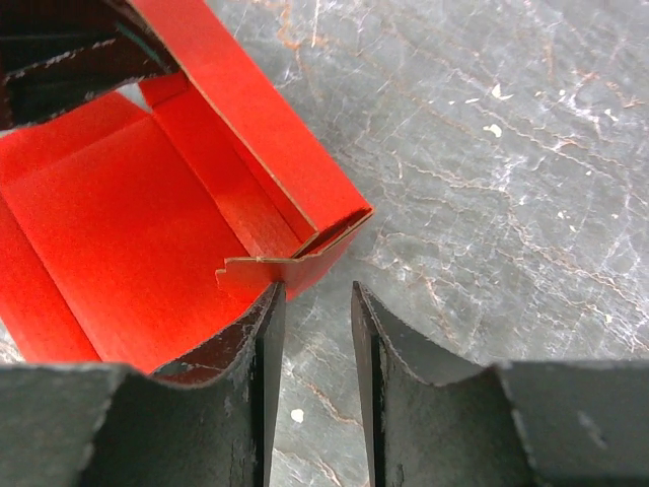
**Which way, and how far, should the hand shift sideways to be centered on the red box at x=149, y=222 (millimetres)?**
Looks like 85 mm to the left.

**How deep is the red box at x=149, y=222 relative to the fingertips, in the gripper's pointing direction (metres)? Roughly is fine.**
Looks like 0.06 m.

